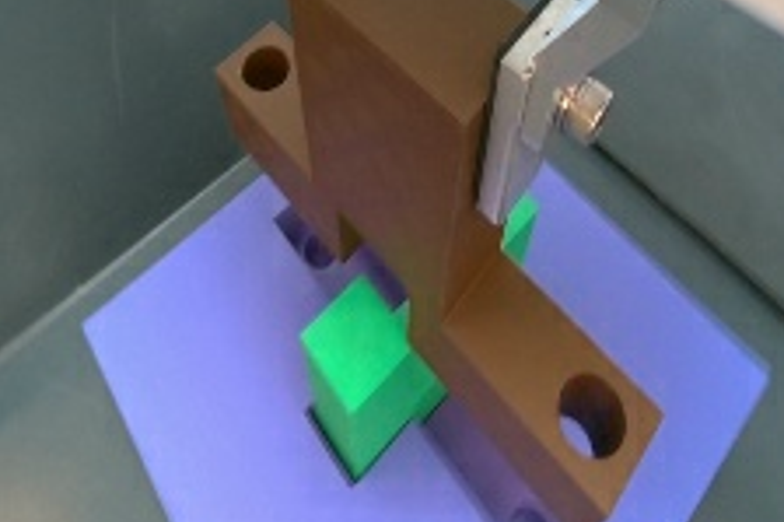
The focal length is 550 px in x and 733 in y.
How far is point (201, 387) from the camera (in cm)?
24.6
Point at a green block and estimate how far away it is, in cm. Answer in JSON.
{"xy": [365, 359], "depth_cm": 19.5}
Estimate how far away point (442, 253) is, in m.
0.141
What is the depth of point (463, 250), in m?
0.146
